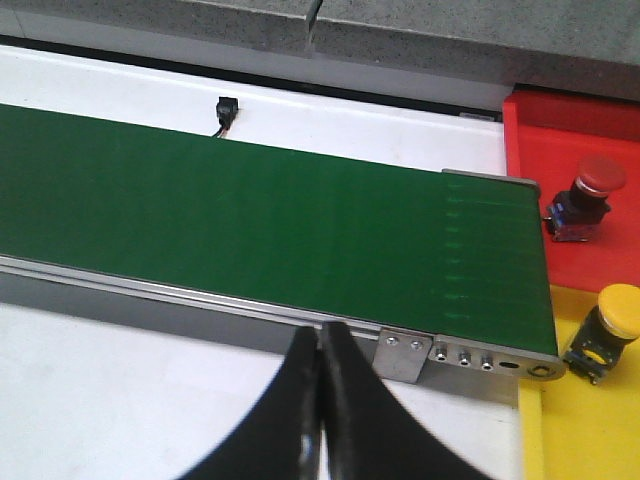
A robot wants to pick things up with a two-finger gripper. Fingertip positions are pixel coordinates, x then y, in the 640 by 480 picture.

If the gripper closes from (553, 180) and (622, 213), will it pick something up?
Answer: Yes

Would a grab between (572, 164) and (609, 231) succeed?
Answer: Yes

